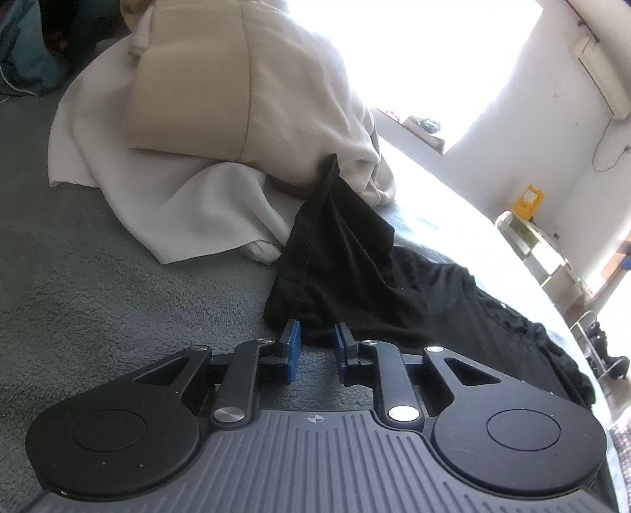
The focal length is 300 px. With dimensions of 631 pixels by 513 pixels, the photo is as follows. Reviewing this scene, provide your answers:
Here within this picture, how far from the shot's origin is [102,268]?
0.115 m

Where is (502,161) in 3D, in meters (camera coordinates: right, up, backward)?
(1.426, 0.762, -1.855)

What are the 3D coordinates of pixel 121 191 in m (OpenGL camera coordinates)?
(-0.120, 0.042, -0.150)

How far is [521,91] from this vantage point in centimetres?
154.9

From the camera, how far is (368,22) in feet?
5.710

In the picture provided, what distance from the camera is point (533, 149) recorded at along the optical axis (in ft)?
5.733

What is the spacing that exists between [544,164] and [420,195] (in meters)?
2.046

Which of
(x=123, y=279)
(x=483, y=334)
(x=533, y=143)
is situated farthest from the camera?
(x=533, y=143)

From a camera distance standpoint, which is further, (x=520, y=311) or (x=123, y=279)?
(x=520, y=311)

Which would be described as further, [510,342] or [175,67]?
[510,342]

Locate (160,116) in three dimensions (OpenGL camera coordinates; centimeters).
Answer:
(-10.3, 9.4, -15.8)

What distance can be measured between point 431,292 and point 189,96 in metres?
0.270

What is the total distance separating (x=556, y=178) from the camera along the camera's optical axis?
1801mm

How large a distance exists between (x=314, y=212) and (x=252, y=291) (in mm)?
81

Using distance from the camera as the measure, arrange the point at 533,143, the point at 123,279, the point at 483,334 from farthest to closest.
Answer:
the point at 533,143 > the point at 483,334 > the point at 123,279

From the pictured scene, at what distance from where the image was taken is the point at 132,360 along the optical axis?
0.094 m

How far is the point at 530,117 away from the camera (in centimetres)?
163.2

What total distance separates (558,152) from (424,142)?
1225mm

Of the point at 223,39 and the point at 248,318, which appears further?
the point at 223,39

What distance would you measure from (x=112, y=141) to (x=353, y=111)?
0.247m

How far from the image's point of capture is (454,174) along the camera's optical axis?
1992 millimetres

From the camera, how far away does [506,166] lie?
1.866 metres

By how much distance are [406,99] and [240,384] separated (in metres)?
2.420
